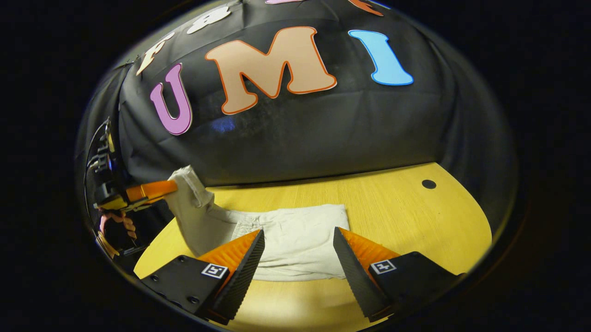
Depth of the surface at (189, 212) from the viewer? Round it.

roughly 0.30 m

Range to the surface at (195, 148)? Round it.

roughly 0.51 m

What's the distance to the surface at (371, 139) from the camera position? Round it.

roughly 0.42 m

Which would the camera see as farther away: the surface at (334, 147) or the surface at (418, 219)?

the surface at (334, 147)

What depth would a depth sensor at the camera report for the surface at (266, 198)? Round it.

roughly 0.53 m

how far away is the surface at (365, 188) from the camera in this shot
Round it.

roughly 0.45 m

